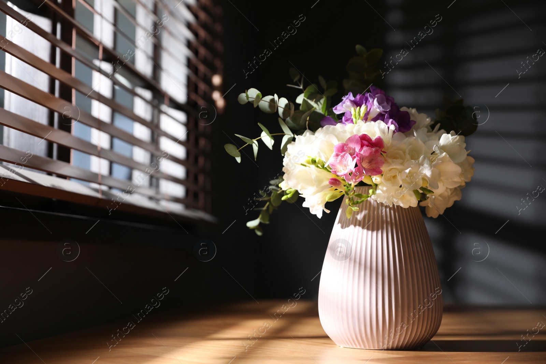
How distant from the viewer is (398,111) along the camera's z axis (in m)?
0.75

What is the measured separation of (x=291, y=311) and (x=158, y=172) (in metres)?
0.57

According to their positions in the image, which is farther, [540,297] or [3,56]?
[540,297]

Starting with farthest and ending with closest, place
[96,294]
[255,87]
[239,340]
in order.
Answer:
[255,87], [96,294], [239,340]

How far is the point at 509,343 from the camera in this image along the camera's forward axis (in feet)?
2.71

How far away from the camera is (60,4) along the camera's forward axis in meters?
1.01

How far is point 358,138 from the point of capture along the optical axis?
0.67m

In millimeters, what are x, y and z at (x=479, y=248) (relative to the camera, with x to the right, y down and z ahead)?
(853, 273, 1790)

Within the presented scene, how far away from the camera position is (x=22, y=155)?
32.7 inches

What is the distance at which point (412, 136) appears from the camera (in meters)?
0.71

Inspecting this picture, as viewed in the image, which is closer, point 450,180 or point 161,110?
point 450,180

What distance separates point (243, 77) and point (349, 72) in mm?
1121

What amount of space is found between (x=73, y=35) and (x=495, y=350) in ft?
3.67

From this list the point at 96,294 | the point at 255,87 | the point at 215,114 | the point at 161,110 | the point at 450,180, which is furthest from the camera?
the point at 255,87

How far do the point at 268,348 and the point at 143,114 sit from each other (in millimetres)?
936

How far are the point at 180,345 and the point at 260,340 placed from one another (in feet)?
0.51

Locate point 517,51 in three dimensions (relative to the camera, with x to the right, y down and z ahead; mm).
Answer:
(1041, -559, 1849)

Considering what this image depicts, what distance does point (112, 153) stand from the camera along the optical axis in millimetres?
1100

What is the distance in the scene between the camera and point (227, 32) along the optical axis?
5.97 ft

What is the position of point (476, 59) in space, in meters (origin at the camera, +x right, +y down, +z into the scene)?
(0.88, -0.53, 1.88)

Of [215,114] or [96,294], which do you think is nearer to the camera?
[96,294]

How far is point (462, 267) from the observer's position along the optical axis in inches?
71.4

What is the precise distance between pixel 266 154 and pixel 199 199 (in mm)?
519
